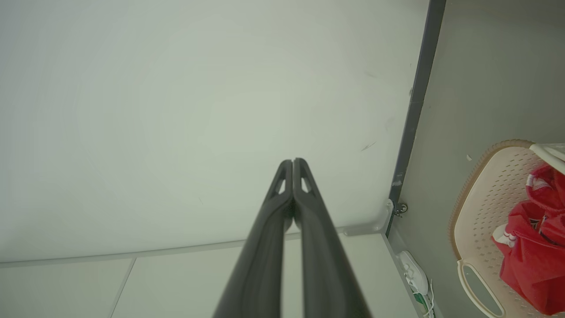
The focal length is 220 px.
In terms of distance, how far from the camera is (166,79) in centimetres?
57.4

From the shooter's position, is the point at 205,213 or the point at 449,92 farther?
the point at 205,213

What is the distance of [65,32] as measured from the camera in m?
0.483

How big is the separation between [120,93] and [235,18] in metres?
0.370

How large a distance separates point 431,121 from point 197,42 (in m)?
0.697

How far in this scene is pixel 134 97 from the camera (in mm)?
591

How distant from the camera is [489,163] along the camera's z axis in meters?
0.331

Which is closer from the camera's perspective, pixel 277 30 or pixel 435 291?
pixel 277 30

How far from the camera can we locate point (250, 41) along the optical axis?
1.769 ft

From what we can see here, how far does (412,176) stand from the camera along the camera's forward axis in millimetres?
804

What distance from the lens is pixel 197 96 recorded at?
23.98 inches

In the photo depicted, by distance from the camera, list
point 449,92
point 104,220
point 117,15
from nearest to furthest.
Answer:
point 117,15, point 449,92, point 104,220

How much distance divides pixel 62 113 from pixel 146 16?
390 mm

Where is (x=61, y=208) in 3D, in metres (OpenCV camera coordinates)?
(-0.852, 0.197, 0.806)

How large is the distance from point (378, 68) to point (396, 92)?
0.104m

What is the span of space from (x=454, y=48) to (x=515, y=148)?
0.363 metres

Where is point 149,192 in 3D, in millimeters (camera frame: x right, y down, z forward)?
(-488, 130, 798)

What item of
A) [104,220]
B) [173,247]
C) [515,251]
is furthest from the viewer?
[173,247]

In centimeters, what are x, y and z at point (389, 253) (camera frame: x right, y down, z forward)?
(44.8, 39.6, 89.2)

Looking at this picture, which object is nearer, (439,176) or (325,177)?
(439,176)

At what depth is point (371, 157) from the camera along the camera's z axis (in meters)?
0.791

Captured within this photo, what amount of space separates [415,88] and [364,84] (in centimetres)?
16.2

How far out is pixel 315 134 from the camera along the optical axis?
2.353ft
